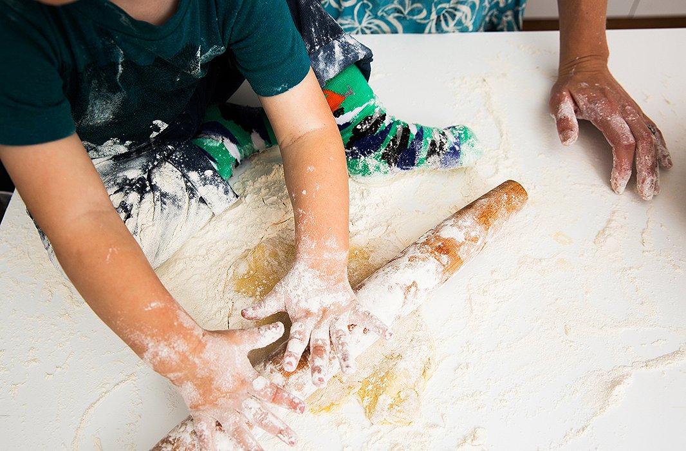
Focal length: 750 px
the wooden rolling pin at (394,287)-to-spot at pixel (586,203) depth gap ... 5 in.
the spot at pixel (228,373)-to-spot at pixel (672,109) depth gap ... 11 in.
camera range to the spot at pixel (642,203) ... 31 in.
